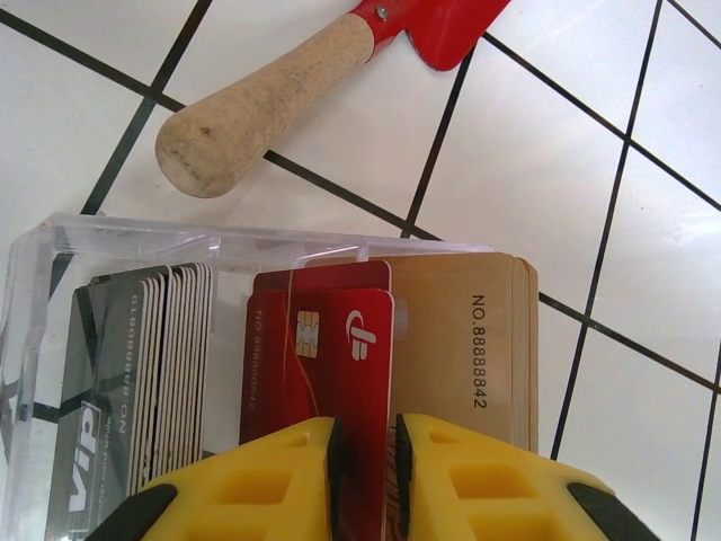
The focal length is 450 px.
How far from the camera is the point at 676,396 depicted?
8.84 inches

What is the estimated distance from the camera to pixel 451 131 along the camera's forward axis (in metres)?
0.187

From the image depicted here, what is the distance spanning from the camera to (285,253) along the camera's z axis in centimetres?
15.5

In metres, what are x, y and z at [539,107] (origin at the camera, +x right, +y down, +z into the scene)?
(0.084, -0.078, 0.207)

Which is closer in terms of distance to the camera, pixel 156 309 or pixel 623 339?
pixel 156 309

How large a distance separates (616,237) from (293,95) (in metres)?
0.176

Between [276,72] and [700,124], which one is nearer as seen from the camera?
[276,72]

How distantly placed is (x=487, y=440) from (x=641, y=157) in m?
0.220

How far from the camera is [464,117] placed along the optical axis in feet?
0.623

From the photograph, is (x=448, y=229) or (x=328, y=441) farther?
(x=448, y=229)

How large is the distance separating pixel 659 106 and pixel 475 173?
135 mm

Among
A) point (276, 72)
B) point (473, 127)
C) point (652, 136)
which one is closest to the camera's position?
point (276, 72)

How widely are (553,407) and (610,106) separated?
0.154m

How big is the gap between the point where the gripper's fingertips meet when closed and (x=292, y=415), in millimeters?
20

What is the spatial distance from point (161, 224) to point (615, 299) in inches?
7.99

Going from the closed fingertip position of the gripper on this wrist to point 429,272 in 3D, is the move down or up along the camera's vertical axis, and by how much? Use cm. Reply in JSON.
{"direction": "up", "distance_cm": 3.5}

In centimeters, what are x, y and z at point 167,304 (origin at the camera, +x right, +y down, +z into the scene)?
(-3.8, 0.6, 8.8)

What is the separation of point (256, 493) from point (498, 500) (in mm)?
38

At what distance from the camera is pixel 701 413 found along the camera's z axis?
231mm

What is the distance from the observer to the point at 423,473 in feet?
0.222

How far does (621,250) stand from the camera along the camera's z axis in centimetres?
21.9

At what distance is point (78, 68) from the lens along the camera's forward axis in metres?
0.136

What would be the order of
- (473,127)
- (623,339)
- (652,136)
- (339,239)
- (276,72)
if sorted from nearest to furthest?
(276,72), (339,239), (473,127), (623,339), (652,136)

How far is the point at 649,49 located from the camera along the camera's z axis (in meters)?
0.243

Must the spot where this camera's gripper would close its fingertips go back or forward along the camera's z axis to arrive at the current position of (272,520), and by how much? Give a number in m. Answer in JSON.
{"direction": "back", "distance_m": 0.036}

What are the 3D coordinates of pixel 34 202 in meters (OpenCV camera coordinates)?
(-0.095, -0.021, 0.128)

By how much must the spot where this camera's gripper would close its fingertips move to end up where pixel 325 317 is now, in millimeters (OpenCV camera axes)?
(-10, -25, 4)
